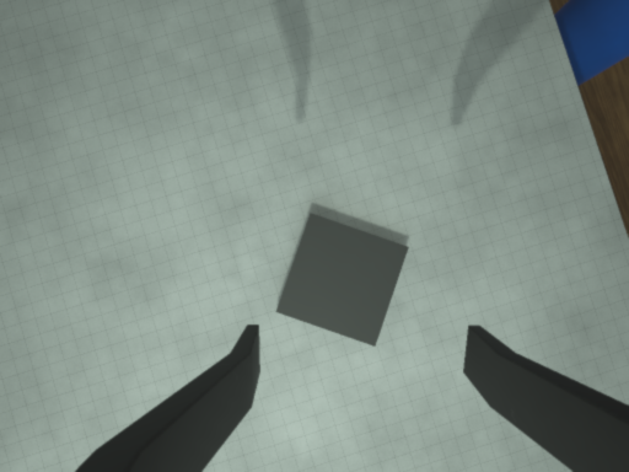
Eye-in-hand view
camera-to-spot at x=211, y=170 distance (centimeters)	24.0
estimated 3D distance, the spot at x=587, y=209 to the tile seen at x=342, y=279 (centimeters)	18.7
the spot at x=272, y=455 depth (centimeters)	23.4
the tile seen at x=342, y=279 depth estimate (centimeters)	23.1
